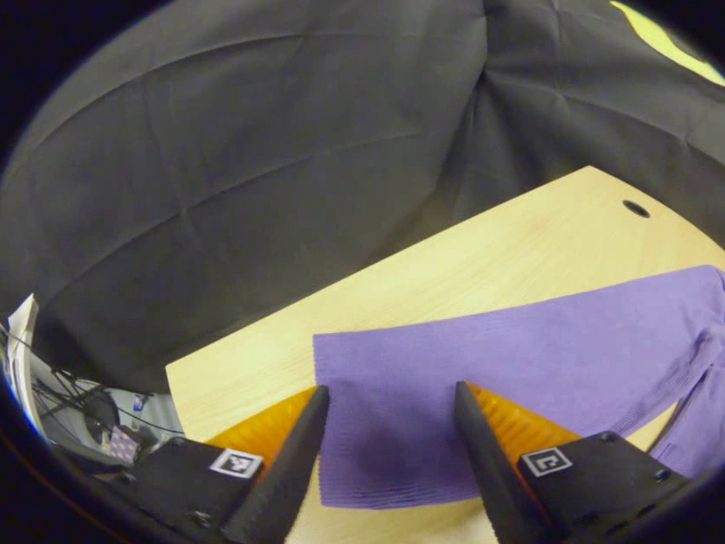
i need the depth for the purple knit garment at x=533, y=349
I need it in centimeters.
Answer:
15.7
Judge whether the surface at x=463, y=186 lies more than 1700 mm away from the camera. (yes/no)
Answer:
no
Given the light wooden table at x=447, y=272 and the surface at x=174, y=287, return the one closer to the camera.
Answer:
light wooden table at x=447, y=272
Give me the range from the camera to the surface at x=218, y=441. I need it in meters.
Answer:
0.079
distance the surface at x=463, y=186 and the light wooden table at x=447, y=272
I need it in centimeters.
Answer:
82.6
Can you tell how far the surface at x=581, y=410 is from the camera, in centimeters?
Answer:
11.4
